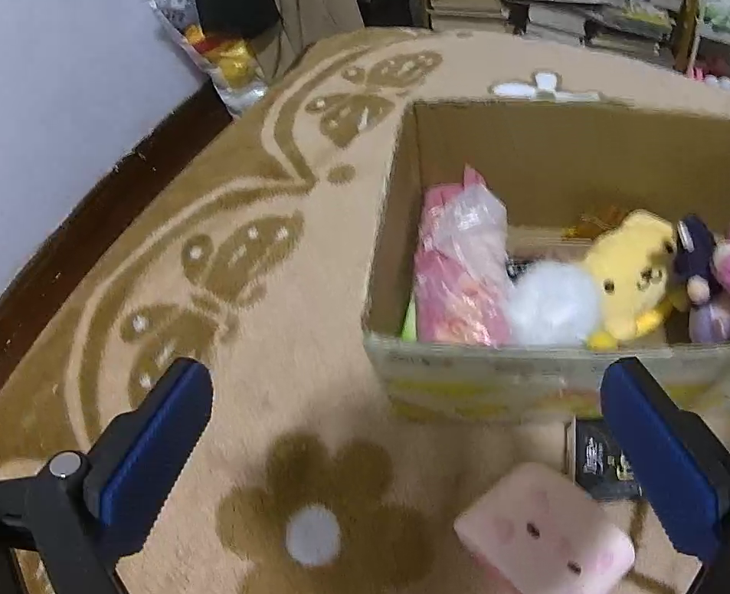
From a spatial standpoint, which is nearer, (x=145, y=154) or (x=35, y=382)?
(x=35, y=382)

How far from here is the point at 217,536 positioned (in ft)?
0.767

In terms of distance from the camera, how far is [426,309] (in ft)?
0.766

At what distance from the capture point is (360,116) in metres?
0.443

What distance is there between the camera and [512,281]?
23.7 cm

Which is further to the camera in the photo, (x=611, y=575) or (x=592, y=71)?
(x=592, y=71)

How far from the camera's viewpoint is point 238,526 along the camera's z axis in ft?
0.781

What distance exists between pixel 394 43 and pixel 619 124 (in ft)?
1.328

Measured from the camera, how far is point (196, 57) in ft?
3.359

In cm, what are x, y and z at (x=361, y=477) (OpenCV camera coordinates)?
(-0.3, 10.1, 24.9)

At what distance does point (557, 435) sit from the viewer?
0.799ft

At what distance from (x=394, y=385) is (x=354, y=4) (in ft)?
3.528

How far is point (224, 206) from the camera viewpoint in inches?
15.69

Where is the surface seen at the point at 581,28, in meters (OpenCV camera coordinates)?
(0.523, -0.639, 0.923)

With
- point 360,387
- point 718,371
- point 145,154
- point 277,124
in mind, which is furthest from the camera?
point 145,154

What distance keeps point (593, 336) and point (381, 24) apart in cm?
113.0

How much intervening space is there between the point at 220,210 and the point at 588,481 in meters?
0.347

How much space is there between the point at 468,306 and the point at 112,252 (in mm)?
334

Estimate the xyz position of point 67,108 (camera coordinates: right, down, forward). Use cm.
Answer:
(-70.6, -40.1, 87.4)

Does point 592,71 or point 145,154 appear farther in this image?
point 145,154

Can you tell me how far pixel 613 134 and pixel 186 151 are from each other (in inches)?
48.90

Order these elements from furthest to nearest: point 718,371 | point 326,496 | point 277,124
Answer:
point 277,124
point 326,496
point 718,371

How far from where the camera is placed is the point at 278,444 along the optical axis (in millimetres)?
265
